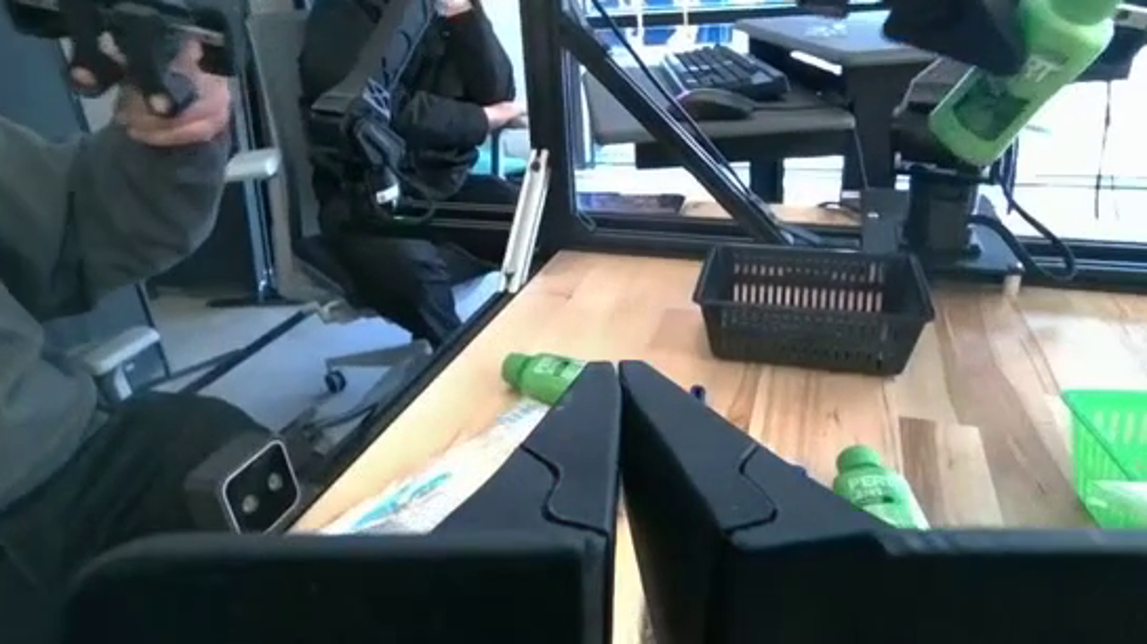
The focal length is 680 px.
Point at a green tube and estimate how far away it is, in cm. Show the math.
Pixel: (872, 487)
Endpoints: (837, 460), (925, 519)
Span in the image = sqrt((925 - 837)**2 + (519 - 460)**2) = 106 px
Physical span ~ 5.2 cm
Distance = focal length * physical span / span in the image = 680 * 5.2 / 106 = 33.4 cm
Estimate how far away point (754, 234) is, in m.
0.652
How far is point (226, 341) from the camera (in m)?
2.309
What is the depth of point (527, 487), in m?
0.065
